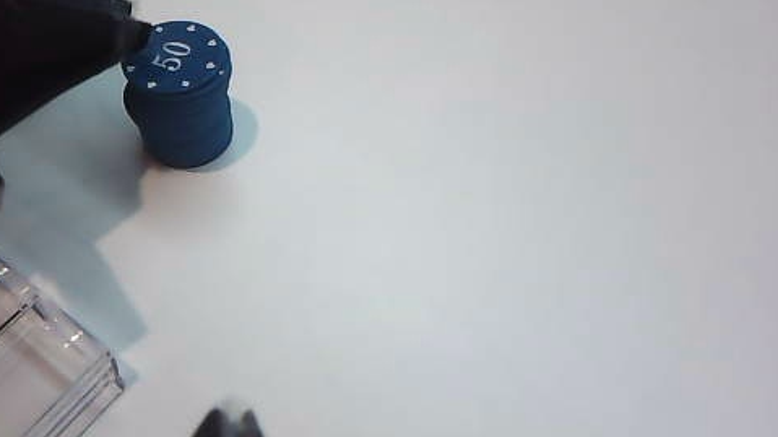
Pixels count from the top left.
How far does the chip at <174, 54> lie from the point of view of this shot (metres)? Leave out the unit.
0.279

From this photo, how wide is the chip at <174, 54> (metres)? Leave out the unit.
0.040

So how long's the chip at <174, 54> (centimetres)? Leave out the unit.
6.0

